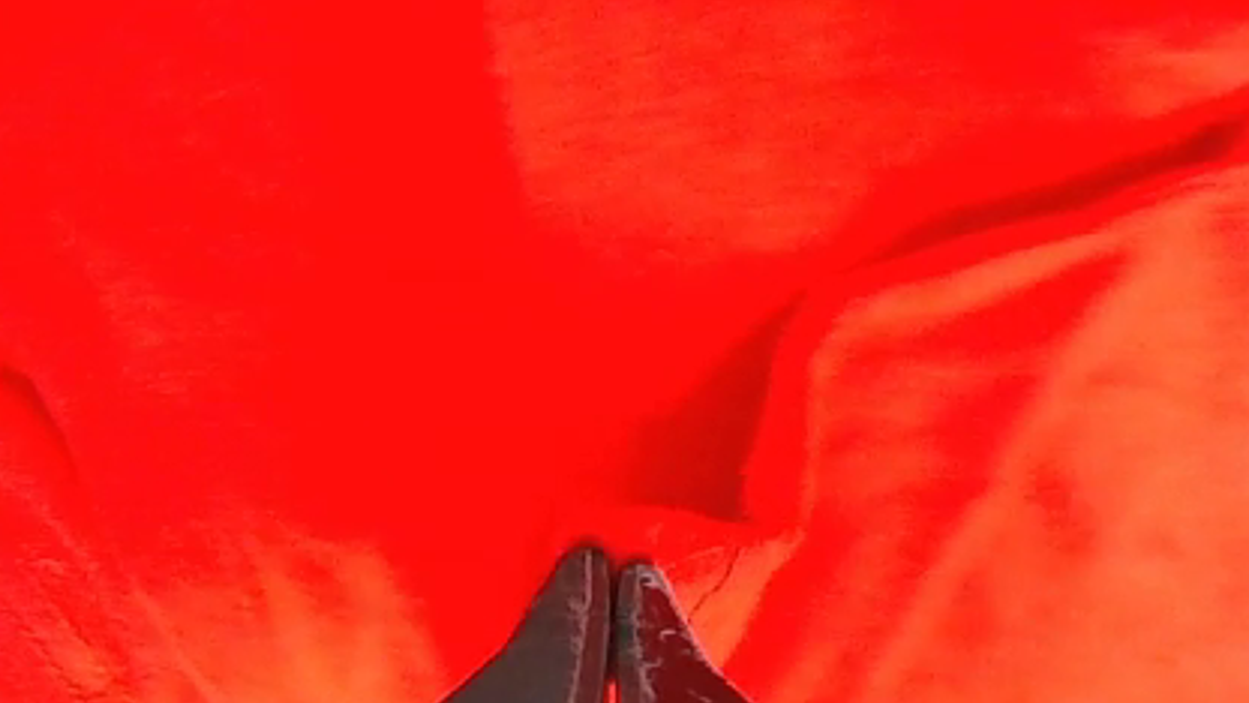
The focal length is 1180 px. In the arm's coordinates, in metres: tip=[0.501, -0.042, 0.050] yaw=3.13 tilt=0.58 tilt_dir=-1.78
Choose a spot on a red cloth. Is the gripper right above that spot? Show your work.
Red cloth: pixel (959, 178)
Spot straight below the gripper: (593, 506)
Gap right in the picture ~ 0.050 m
Gap up in the picture ~ 0.050 m
Picture right, in the arm's axes = (cos(yaw), sin(yaw)) = (cos(3.13), sin(3.13)) = (-1.000, 0.012)
Picture up, in the arm's axes = (-sin(yaw), cos(yaw)) = (-0.012, -1.000)
Move = gap right * picture right + gap up * picture up = 0.050 * (-1.000, 0.012) + 0.050 * (-0.012, -1.000) = (-0.051, -0.049) m
Goal = tip + move = (0.501, -0.042) + (-0.051, -0.049) = (0.450, -0.091) m
Distance to move = sqrt((-0.051)**2 + (-0.049)**2) = 0.071 m
Lined up (within 0.02 m)? 0.071 >= 0.02, so no
